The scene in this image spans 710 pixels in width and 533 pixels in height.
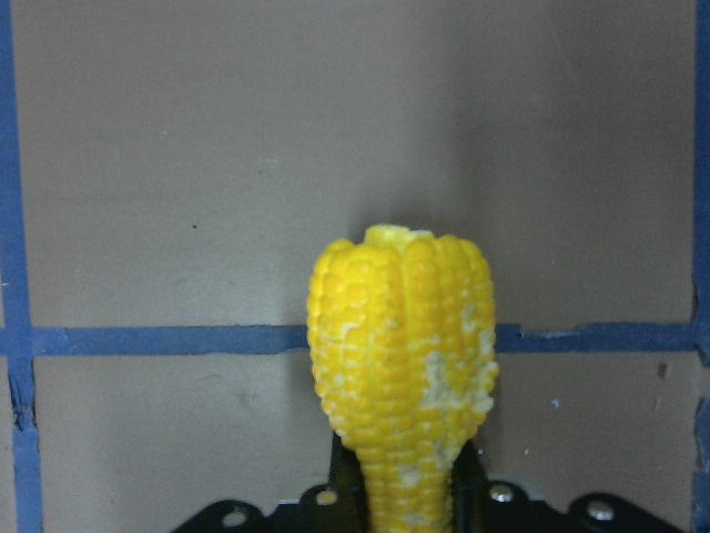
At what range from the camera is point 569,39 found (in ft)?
0.549

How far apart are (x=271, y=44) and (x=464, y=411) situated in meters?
0.131

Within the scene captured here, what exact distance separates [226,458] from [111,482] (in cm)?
4.3

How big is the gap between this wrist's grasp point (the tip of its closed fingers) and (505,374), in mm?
46

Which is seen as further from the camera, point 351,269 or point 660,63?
point 660,63

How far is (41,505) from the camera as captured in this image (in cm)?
18.5

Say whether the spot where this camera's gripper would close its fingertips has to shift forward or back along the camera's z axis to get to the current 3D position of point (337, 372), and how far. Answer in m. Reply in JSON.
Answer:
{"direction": "back", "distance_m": 0.034}

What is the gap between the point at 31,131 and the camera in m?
0.177

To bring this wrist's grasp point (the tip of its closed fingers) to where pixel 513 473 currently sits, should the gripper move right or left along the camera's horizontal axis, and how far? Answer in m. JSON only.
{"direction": "right", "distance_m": 0.041}

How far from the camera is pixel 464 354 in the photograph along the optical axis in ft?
0.411

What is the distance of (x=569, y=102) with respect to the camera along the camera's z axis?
16.9 cm

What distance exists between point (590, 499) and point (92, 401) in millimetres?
161

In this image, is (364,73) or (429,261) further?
(364,73)

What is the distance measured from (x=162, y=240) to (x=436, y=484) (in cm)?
11.9

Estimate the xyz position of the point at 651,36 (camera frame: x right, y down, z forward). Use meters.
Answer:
(0.095, -0.075, 0.166)

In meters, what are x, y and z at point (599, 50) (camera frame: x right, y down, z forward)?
(0.079, -0.071, 0.167)

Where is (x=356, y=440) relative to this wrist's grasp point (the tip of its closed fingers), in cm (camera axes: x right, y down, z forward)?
(-1.3, -1.6, -3.4)

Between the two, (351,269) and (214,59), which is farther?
(214,59)

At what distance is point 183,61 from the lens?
0.173 meters

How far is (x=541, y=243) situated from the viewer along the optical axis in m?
0.172

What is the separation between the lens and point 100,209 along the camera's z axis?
0.178 m

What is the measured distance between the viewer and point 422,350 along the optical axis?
0.122 m

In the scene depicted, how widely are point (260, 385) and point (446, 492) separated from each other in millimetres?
85

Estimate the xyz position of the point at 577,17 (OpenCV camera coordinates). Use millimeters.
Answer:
(71, -82, 167)

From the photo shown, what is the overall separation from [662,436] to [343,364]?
12.2 cm
